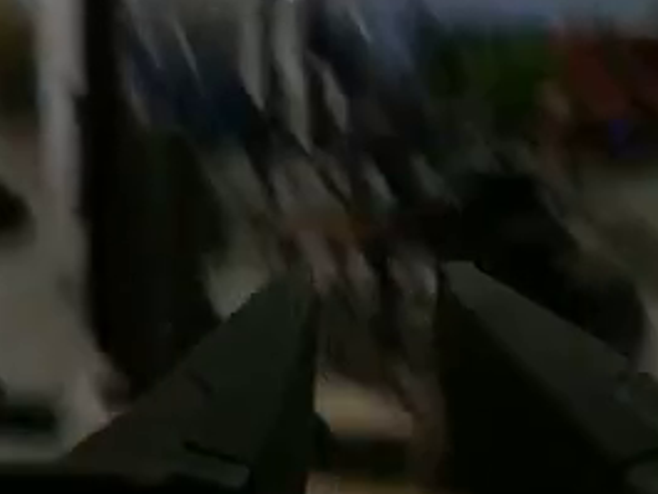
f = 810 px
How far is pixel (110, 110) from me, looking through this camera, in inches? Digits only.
29.5

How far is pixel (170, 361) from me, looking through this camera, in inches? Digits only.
23.6

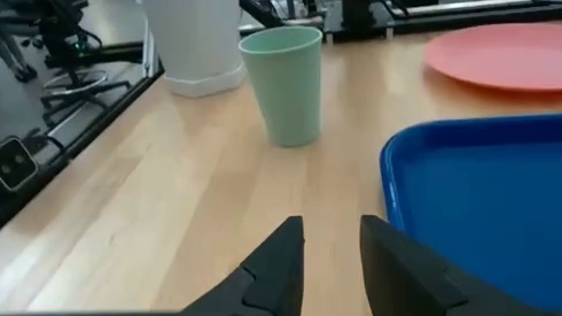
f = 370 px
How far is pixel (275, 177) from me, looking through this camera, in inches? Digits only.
13.9

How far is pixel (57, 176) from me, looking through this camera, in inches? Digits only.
16.6

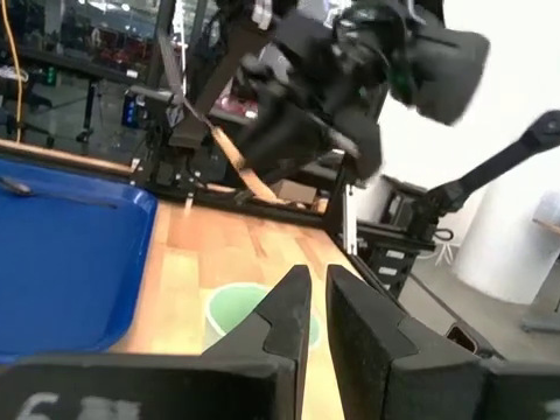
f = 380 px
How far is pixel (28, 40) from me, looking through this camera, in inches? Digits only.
123.2

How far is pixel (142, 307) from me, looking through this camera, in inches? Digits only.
16.3

